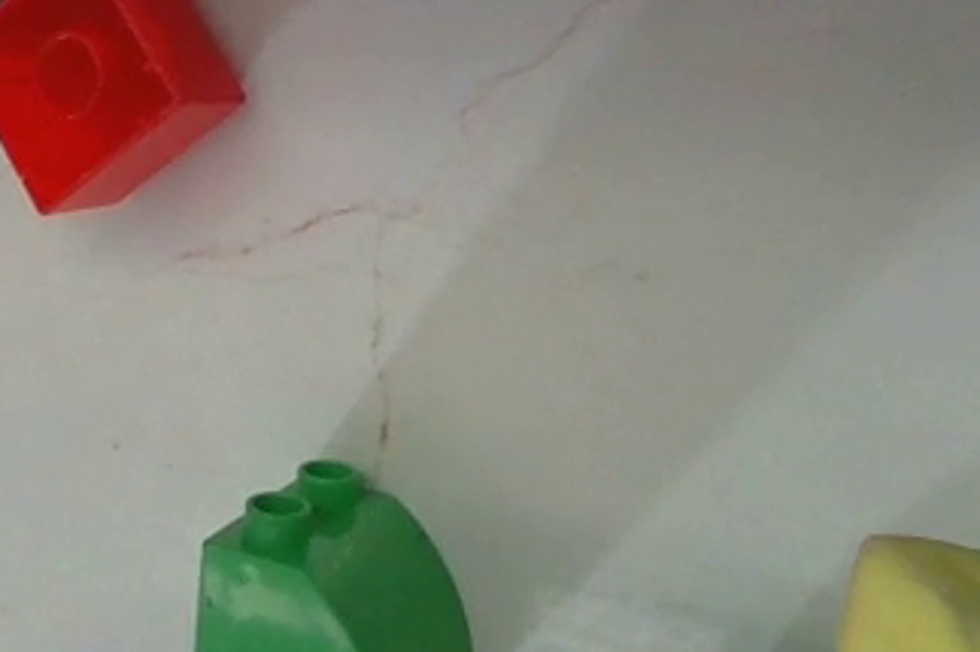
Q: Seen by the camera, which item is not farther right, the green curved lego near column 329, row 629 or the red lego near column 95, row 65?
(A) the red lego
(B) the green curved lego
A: A
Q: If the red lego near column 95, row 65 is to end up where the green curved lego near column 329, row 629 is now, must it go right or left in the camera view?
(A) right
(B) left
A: A
